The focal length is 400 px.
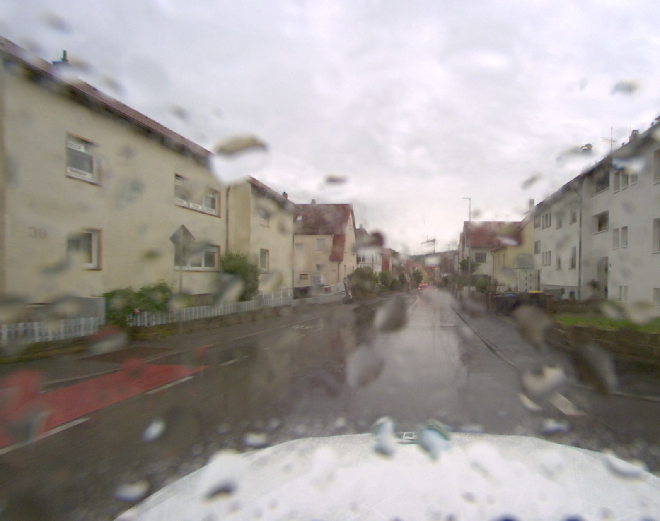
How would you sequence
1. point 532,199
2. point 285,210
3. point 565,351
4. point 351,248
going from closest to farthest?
point 565,351 < point 285,210 < point 532,199 < point 351,248

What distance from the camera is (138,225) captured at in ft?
55.8

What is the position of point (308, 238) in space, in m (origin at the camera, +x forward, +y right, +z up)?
(44.20, -1.76, 2.30)

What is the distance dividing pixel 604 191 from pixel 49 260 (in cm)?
2258

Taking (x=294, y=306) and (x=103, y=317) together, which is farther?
(x=294, y=306)

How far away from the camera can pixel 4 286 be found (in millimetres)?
12404

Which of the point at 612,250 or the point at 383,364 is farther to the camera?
the point at 612,250

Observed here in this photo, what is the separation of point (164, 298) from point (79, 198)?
199 inches

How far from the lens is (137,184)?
17118 millimetres

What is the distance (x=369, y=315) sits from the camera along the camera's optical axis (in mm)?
43843

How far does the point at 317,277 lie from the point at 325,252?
9530 mm

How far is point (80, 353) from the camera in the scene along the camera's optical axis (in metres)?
9.24

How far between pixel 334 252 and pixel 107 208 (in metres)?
29.0

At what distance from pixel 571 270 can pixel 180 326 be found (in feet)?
66.9

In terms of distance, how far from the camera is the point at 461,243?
6940 centimetres

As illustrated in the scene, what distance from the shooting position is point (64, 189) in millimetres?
14058

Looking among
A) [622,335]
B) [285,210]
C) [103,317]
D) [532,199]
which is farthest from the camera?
[532,199]

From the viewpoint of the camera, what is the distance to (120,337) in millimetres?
11524

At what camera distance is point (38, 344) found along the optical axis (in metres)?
8.62

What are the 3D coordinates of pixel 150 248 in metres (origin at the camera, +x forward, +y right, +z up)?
(17.63, -6.80, 0.41)

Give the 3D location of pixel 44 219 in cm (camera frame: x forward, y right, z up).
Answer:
(1342, -791, 111)

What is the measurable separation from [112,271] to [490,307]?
1588cm
